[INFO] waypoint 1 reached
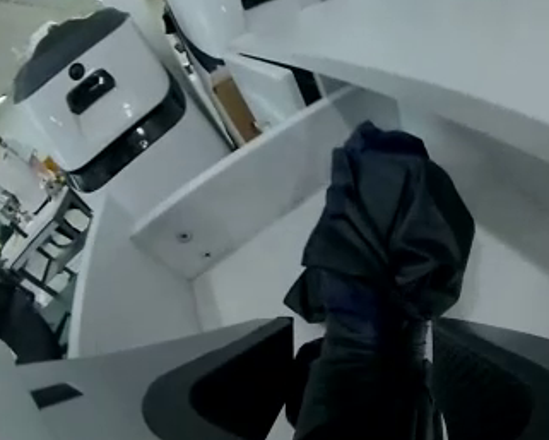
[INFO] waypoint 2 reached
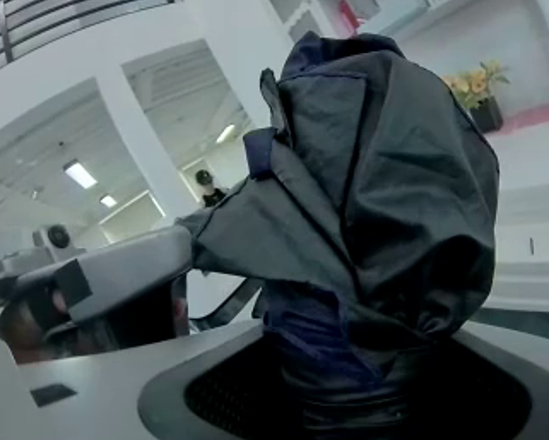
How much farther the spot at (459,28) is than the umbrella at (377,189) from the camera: 0.591 m.
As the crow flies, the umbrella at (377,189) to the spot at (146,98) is 3.368 m.
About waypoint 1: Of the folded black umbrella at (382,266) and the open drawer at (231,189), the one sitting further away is the open drawer.
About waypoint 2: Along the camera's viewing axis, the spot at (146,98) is 2.785 m out.
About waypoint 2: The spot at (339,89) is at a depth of 0.082 m.
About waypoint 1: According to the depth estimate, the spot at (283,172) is 0.253 m from the camera.
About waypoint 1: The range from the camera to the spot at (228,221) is 0.264 m.
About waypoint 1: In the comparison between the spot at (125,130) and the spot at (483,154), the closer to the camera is the spot at (483,154).
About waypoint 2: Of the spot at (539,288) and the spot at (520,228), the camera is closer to the spot at (539,288).
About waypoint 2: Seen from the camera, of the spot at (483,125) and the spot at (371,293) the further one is the spot at (483,125).
